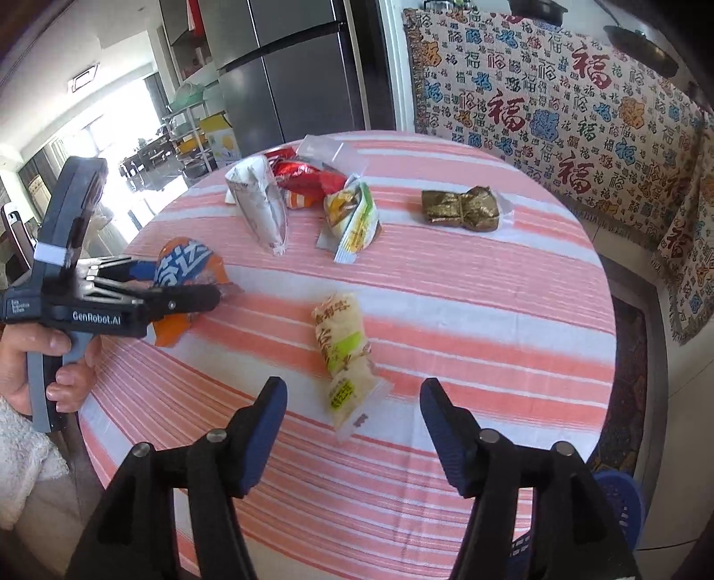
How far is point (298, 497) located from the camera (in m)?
0.122

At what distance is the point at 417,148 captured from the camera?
1.259 feet

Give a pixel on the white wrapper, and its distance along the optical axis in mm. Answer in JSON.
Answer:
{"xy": [342, 353], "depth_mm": 153}

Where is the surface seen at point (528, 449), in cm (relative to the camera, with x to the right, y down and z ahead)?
(5.9, 4.7, 6.8)

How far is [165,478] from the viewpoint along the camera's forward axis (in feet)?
0.190

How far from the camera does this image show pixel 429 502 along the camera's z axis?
112 mm

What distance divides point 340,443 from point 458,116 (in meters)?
0.903

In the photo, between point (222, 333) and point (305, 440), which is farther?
point (222, 333)

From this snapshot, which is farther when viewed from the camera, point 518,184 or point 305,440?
point 518,184

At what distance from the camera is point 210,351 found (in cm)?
19.0

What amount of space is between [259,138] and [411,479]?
149.4 centimetres

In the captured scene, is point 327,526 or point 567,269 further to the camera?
point 567,269

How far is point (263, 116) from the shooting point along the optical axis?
1005mm

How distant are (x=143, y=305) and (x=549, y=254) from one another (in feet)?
1.050

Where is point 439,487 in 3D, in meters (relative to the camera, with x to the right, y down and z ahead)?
(0.046, 0.094, 0.116)

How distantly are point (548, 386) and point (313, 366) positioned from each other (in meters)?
0.156

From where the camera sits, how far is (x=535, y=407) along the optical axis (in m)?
0.132

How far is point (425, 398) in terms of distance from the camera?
0.360 ft
